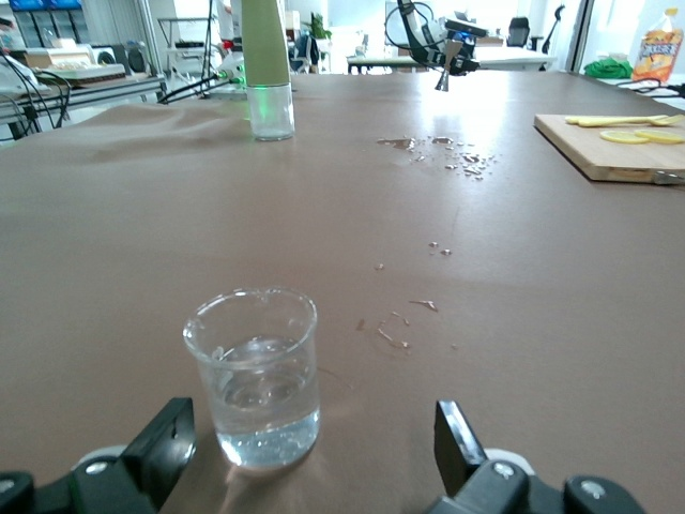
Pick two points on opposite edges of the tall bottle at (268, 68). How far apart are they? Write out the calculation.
Physical size ≈ 6.8 cm
Endpoints: (245, 71), (288, 67)
Size in pixels = sqrt((288 - 245)^2 + (71 - 67)^2) = 43 px
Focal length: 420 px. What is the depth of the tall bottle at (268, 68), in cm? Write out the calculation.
Distance = focal length * physical size / size in pixels = 420 * 6.8 / 43 = 66.4 cm
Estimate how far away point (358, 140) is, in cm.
66.1
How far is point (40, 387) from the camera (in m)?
0.205
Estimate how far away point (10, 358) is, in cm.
22.5
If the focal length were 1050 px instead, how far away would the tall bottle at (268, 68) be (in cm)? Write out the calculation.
Distance = focal length * physical size / size in pixels = 1050 * 6.8 / 43 = 166.0 cm
